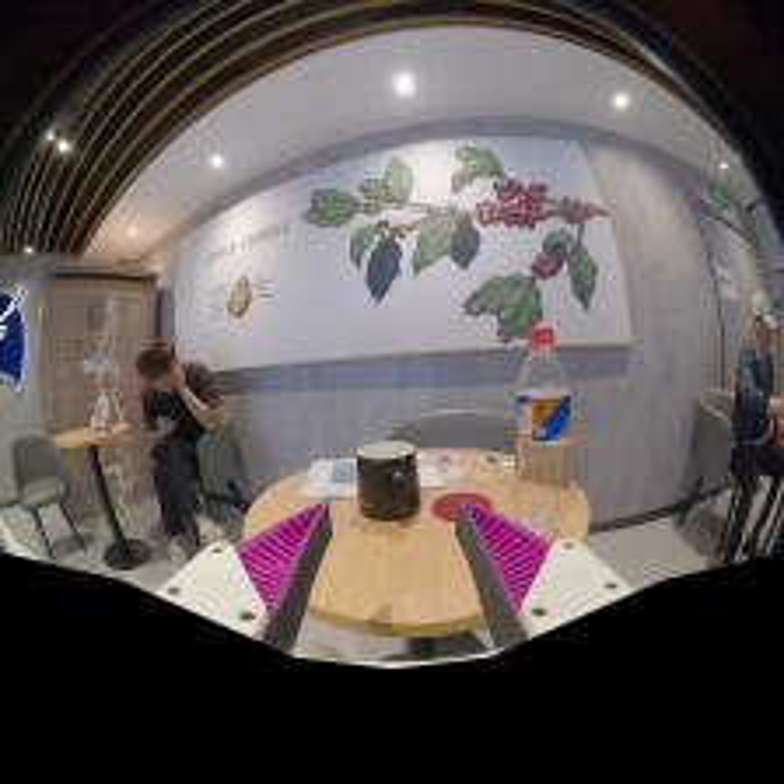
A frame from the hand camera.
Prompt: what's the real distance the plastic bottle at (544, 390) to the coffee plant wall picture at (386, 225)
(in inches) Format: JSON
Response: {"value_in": 55.4}

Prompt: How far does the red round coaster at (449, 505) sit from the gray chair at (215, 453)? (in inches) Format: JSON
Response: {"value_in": 64.1}

